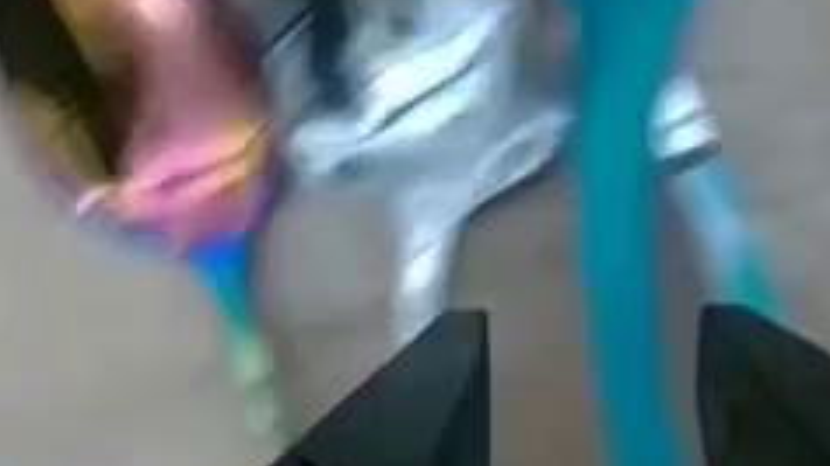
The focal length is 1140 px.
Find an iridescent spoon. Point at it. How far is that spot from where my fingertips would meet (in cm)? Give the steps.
Where the fingertips would meet: pixel (583, 343), depth ≈ 11.0 cm
Iridescent spoon: pixel (124, 43), depth ≈ 14.3 cm
Forward = object depth − fingertip depth = 14.3 − 11.0 = 3.3 cm
Right of the fingertips ≈ -5.5 cm
Down from the fingertips ≈ -3.2 cm
Total distance = √(forward² + right² + down²) = √(3.3² + (-5.5)² + (-3.2)²) = 7.2 cm
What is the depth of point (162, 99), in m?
0.143
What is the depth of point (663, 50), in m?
0.137
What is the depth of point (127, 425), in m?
0.148
